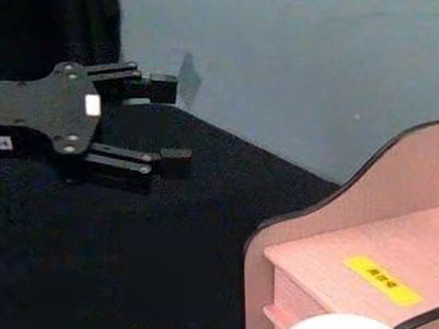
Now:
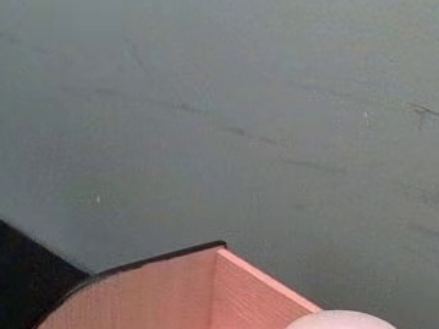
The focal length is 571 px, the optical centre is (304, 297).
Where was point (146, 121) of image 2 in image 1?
[415, 35]
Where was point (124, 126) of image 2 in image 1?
[392, 43]
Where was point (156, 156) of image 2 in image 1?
[422, 66]
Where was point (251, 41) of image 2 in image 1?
out of view
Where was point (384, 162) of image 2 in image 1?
out of view
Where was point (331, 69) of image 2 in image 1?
out of view
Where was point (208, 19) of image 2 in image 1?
out of view
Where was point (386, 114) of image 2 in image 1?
out of view
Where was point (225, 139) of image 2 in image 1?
out of view
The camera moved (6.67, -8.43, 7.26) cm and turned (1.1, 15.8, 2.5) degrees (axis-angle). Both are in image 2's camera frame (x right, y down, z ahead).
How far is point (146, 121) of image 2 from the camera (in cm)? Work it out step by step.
Same point in image 1: (415, 35)
Lens distortion: small
Without the rotation = (415, 35) rotated by (-1.1, -15.8, -2.5) degrees = (245, 50)
Disparity in x = 245 − 146 = 99 px
Pixels from centre = 245 − 304 = -59 px
Depth = (focal length × move right − pixels from centre × move ahead) / disparity = (571 × 6.67 − (-59) × 7.26) / 99 = (3808.57 − (-428.34)) / 99 = 4236.91 / 99 = 42.8 cm
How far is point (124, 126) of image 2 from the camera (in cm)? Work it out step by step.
Same point in image 1: (392, 43)
Lens distortion: small
Without the rotation = (392, 43) rotated by (-1.1, -15.8, -2.5) degrees = (223, 56)
Disparity in x = 223 − 124 = 99 px
Pixels from centre = 223 − 304 = -81 px
Depth = (focal length × move right − pixels from centre × move ahead) / disparity = (571 × 6.67 − (-81) × 7.26) / 99 = (3808.57 − (-588.06)) / 99 = 4396.63 / 99 = 44.4 cm
